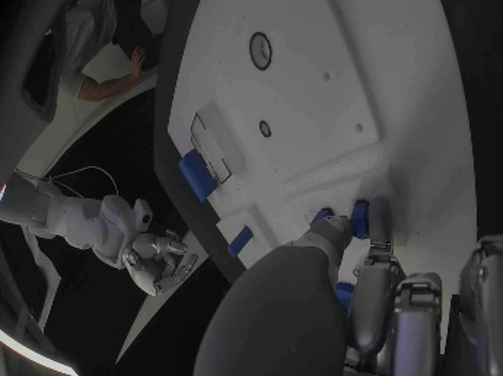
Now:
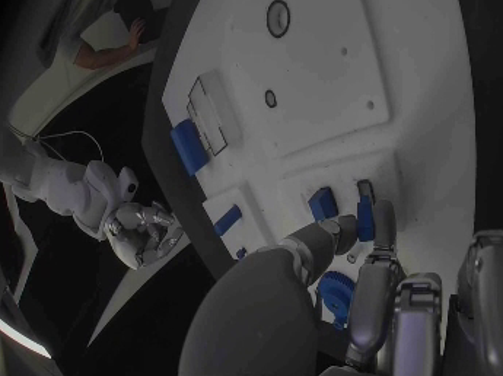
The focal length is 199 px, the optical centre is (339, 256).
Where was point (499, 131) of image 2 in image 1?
[496, 135]
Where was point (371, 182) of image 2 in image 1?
[368, 202]
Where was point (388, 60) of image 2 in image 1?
[372, 77]
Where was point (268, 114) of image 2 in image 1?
[265, 143]
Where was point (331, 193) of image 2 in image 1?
[332, 212]
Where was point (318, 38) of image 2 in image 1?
[300, 66]
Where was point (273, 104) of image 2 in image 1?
[268, 133]
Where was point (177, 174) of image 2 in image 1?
[190, 197]
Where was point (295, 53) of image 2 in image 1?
[281, 83]
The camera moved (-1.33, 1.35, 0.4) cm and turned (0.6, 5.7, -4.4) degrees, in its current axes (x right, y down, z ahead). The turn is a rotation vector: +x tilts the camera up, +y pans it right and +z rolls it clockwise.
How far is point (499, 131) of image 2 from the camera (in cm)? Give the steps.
Match in image 1: (496, 135)
Lens distortion: too large to triangulate
Depth by eye ≈ 8.7 cm
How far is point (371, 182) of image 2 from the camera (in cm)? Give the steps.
Match in image 1: (368, 202)
Lens distortion: too large to triangulate
Depth by eye ≈ 13.7 cm
